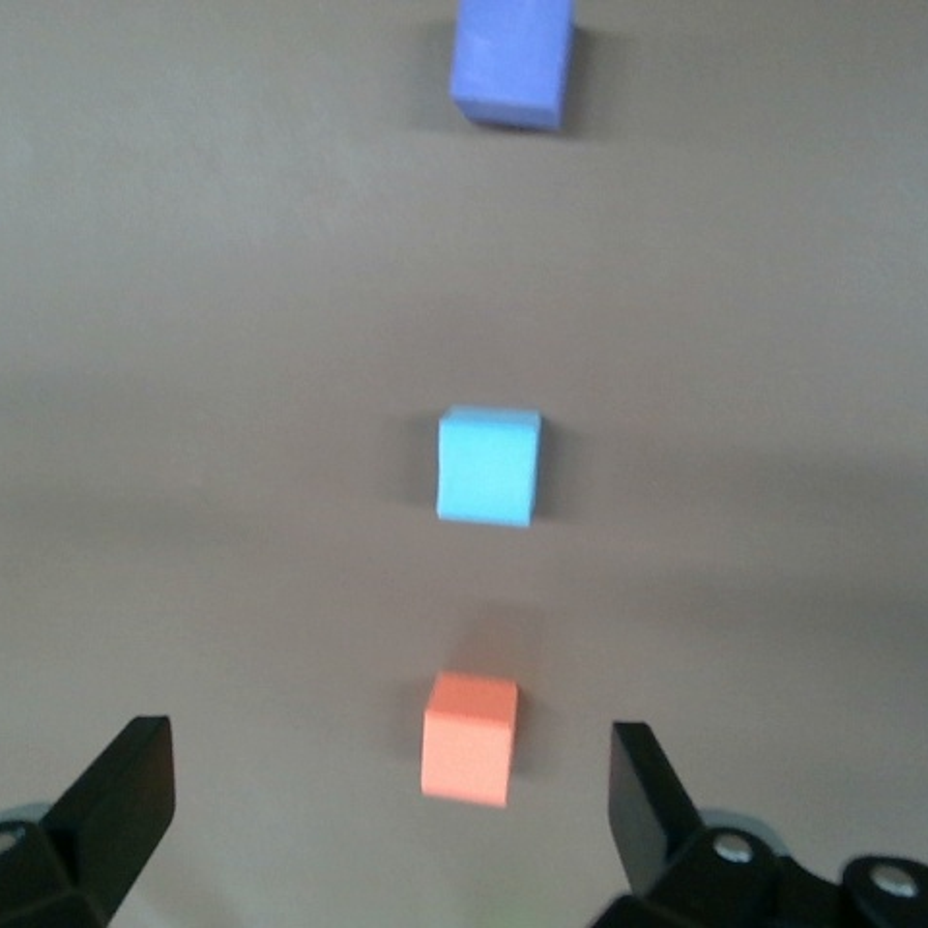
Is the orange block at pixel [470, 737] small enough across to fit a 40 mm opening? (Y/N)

N

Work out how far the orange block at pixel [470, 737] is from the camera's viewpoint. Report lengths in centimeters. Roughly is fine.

52 cm

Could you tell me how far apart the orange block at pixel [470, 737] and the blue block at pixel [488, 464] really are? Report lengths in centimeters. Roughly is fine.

20 cm

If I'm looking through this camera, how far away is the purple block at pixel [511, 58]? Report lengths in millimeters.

404 mm

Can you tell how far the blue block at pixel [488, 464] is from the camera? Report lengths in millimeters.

466 mm

